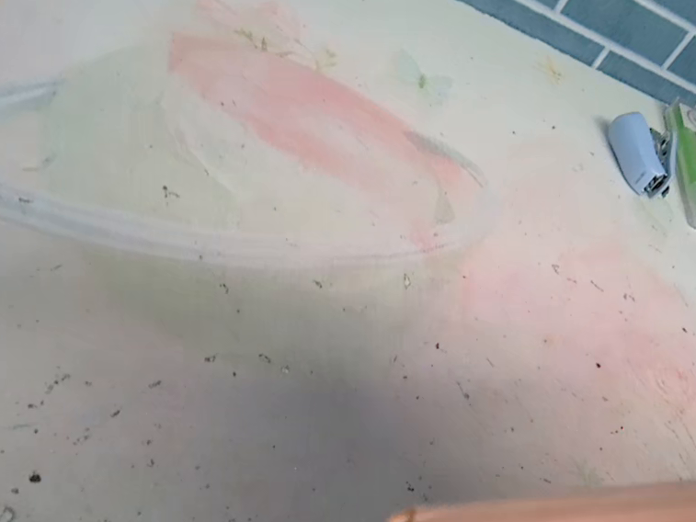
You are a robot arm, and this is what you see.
lens-to-spot at (x=243, y=494) distance: 0.215 meters
lens-to-spot at (x=351, y=110) distance: 0.381 meters
lens-to-spot at (x=462, y=319) distance: 0.310 meters
lens-to-spot at (x=69, y=86) distance: 0.310 meters
